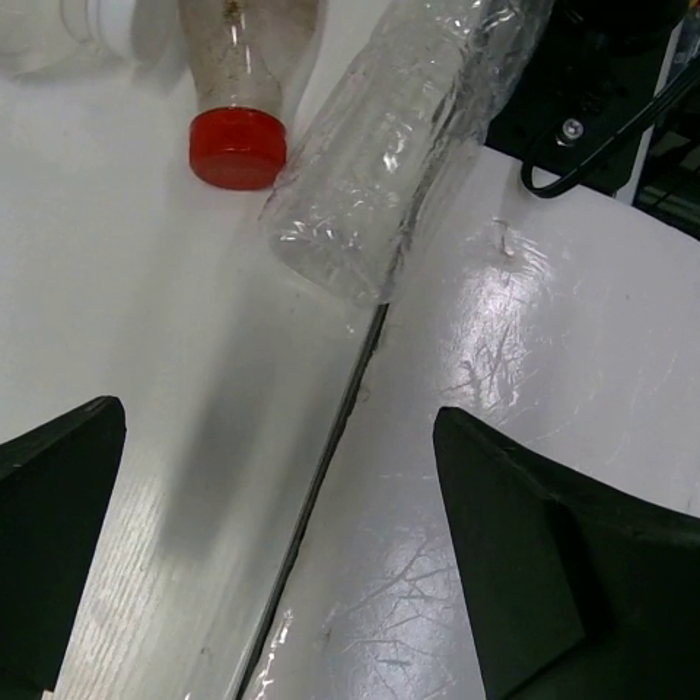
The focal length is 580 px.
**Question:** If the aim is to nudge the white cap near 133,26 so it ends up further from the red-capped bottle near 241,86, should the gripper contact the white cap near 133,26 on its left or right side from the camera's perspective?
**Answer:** Right

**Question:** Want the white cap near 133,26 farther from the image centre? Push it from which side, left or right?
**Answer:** Right

